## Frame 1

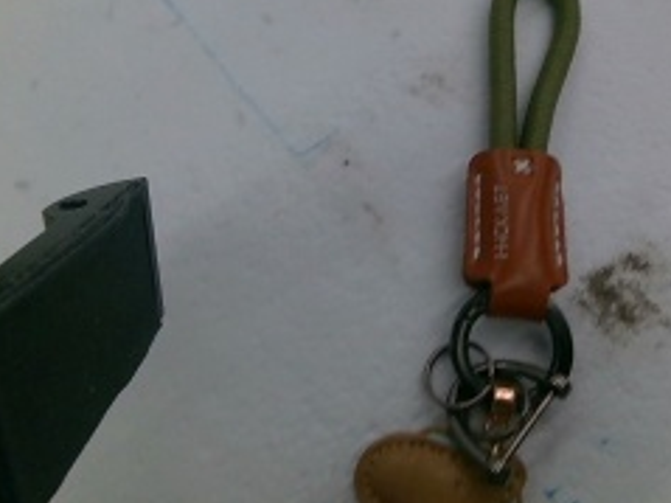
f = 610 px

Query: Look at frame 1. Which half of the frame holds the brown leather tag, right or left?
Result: right
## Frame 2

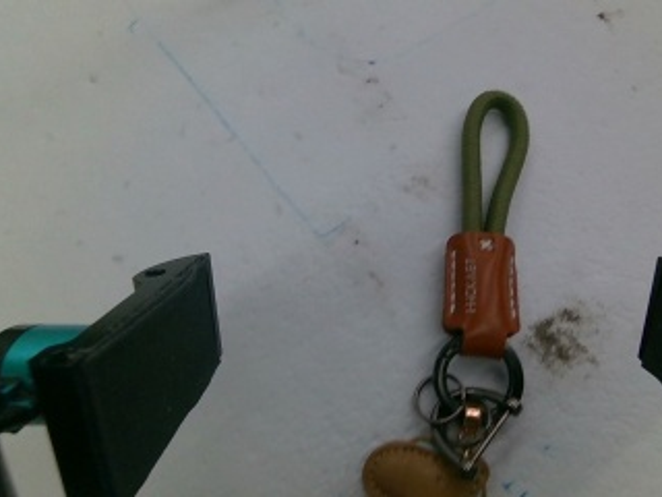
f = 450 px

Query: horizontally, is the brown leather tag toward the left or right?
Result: right
